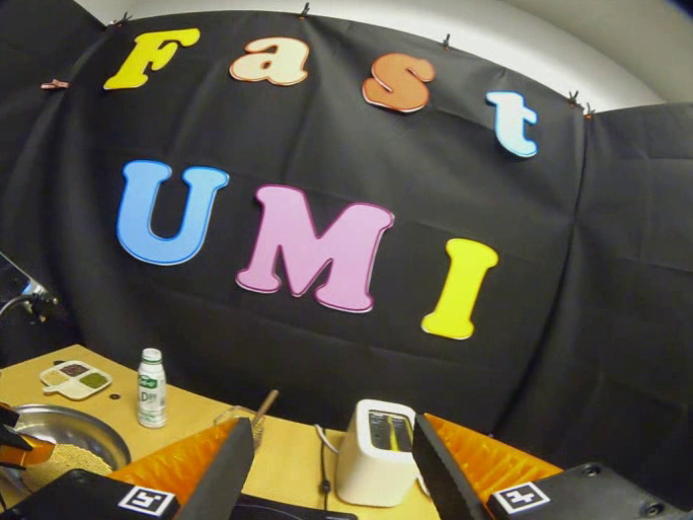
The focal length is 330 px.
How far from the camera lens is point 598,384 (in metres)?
0.682

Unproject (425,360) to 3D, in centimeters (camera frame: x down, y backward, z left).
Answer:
(34.8, -94.4, -24.6)

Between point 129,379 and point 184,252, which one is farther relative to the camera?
point 184,252

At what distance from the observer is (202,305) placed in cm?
90.2

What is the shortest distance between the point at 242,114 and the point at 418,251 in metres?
0.726

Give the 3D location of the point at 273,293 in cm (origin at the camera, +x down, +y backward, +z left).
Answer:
(10.9, -92.3, 21.3)

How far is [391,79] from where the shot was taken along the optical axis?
3.203ft

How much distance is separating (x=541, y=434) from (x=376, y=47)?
163.9 cm

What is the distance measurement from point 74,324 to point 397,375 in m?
1.068

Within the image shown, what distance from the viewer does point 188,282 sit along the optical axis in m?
0.888

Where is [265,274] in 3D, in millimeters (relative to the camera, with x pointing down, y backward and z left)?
(46, -924, 233)

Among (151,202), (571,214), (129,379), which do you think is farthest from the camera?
(571,214)

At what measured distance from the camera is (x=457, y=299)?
3.113ft

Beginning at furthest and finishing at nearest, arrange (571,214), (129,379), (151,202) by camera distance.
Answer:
(571,214)
(151,202)
(129,379)

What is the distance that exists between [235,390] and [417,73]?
1373 mm

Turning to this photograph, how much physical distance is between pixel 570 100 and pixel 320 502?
1.730 metres

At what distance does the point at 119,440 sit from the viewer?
382mm

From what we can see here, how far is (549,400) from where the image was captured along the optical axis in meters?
0.823

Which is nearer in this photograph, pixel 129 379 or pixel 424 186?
pixel 129 379

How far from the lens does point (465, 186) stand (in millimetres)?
956

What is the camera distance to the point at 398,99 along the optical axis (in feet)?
3.187

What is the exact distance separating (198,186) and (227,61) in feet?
1.704
